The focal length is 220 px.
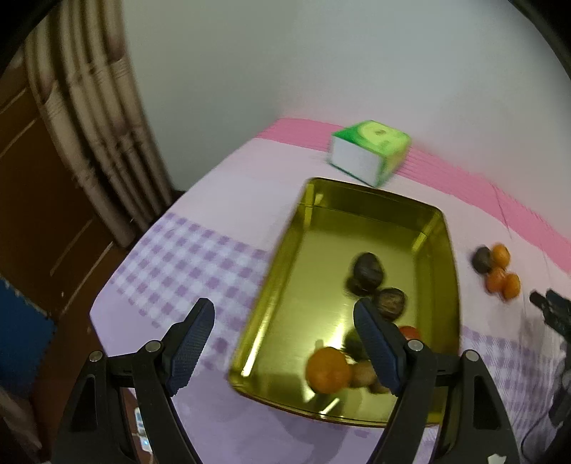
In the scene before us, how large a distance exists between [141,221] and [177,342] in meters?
1.067

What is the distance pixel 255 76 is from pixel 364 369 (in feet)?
2.043

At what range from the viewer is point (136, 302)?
0.208 metres

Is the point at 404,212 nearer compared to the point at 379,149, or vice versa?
the point at 404,212

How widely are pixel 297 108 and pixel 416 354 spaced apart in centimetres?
56.2

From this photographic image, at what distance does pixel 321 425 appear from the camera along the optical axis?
135 millimetres

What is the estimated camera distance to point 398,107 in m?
0.362

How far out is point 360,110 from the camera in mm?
414

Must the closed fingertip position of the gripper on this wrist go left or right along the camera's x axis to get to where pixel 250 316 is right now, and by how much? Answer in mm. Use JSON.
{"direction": "left", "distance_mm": 24}

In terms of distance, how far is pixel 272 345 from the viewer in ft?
0.595

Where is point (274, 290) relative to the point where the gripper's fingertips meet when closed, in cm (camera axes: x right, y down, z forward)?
(-0.9, 1.1, 7.8)

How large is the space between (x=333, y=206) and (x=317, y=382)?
206 mm

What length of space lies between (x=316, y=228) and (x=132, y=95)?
37.04 inches

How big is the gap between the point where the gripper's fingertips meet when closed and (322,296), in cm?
9.0

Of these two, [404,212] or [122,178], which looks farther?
[122,178]

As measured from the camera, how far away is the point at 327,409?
14.3 centimetres

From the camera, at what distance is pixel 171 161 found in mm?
874

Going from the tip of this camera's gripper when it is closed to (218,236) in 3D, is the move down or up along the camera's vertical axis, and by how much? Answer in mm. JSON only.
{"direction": "up", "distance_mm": 43}

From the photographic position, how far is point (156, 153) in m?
0.845

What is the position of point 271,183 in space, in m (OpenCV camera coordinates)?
(-0.019, -0.089, 0.325)

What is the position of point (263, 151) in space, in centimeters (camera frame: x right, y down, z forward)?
(-3.9, -17.4, 39.2)

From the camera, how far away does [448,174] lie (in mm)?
350

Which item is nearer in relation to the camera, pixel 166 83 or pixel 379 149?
pixel 379 149

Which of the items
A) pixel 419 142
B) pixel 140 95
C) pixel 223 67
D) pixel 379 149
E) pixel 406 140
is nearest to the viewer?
pixel 379 149

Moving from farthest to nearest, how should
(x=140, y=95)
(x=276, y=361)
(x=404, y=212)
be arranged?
(x=140, y=95)
(x=404, y=212)
(x=276, y=361)

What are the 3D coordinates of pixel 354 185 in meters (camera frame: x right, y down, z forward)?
(0.083, -0.066, 0.242)

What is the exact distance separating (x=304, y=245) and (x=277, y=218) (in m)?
0.055
